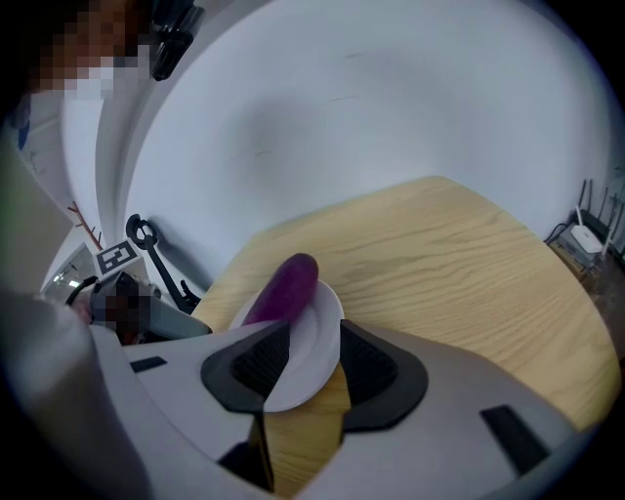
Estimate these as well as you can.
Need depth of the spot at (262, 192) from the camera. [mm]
It's about 404 millimetres away.
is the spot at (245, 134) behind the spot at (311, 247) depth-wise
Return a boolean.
true
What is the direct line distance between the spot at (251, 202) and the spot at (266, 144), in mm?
About 178 millimetres apart.
